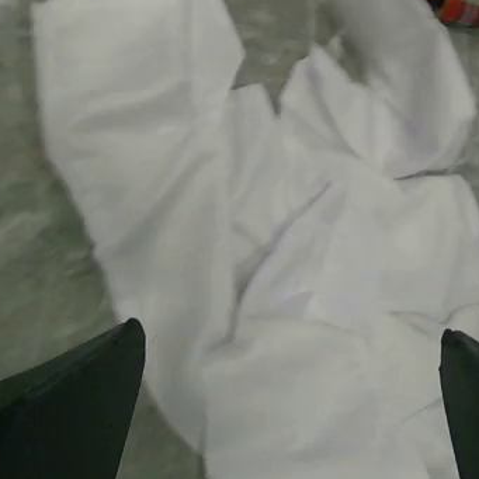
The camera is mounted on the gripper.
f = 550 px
Q: I need to know whether the white cloth at (294, 280) is less than 10 centimetres from the hand's fingertips. Answer yes or no.
A: no
